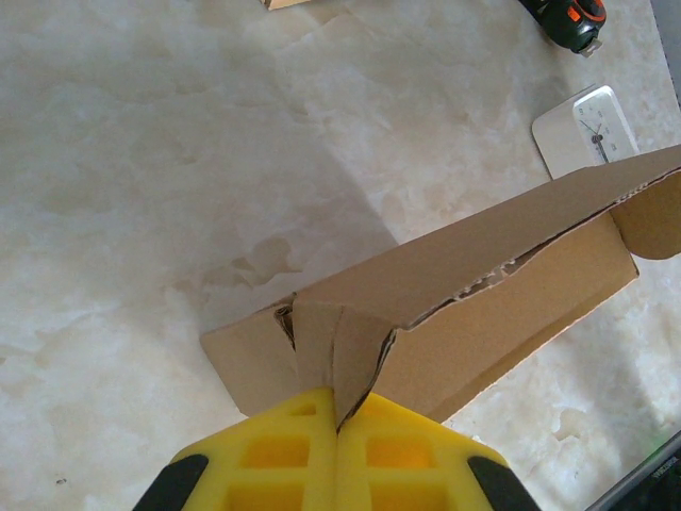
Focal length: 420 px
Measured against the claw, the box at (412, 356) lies right.
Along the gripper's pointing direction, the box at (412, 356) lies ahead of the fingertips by 32 millimeters.
